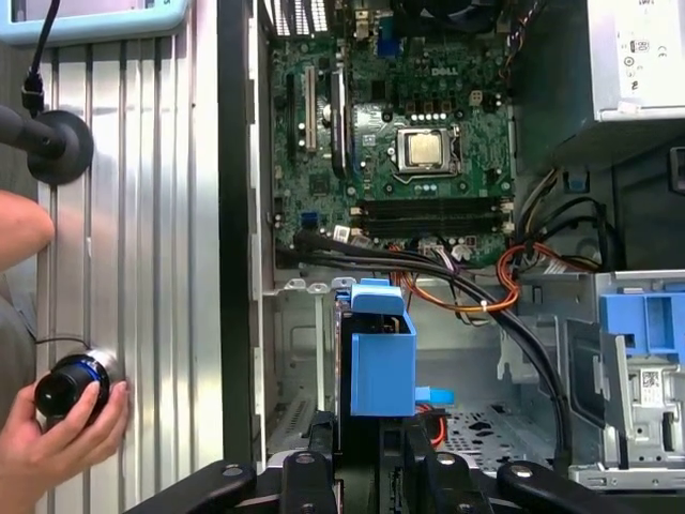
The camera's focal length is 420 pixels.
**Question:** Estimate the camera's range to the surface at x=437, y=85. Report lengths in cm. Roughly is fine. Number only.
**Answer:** 43

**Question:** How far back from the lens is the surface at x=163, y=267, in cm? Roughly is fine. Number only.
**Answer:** 46

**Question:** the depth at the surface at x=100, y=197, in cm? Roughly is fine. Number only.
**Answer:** 46

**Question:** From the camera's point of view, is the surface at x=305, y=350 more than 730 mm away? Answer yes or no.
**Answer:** no

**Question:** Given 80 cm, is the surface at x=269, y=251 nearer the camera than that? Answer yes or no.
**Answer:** yes

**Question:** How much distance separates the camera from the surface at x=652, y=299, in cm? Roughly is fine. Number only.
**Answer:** 27

